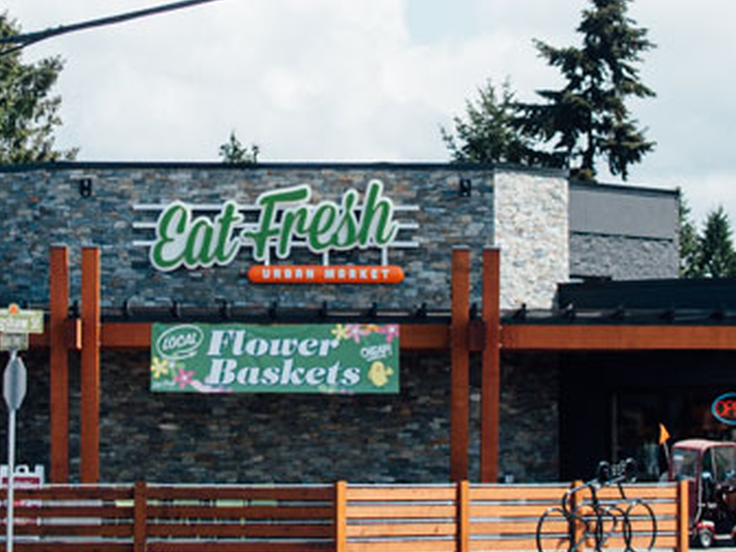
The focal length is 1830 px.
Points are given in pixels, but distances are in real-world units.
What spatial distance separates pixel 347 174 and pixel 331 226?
3.14 feet

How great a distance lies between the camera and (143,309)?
99.3ft

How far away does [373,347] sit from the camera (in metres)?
29.9

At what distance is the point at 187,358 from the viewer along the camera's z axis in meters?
30.0

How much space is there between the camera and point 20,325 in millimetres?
21648

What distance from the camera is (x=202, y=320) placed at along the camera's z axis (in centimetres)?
3025

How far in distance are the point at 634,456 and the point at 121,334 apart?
363 inches

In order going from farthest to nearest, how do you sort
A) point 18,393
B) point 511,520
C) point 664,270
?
point 664,270 > point 511,520 > point 18,393

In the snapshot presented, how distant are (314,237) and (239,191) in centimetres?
153

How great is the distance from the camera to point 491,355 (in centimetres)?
2969

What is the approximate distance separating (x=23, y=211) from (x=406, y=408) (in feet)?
25.0

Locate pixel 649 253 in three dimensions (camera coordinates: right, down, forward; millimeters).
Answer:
(5937, -487, 38966)

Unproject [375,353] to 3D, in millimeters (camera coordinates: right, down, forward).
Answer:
(120, 1269, 29885)

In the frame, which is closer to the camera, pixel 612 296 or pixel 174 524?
pixel 174 524

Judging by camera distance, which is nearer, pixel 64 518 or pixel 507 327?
pixel 64 518

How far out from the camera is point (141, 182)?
3180 cm

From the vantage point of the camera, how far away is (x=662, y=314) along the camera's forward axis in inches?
1174

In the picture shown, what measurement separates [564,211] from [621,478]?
8171 millimetres

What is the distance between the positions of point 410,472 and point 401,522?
6.82m

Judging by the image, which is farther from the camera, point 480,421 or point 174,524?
point 480,421

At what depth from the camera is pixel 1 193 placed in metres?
32.4

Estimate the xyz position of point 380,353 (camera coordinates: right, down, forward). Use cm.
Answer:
(19, 127, 2989)

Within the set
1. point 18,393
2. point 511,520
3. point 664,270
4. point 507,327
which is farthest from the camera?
point 664,270
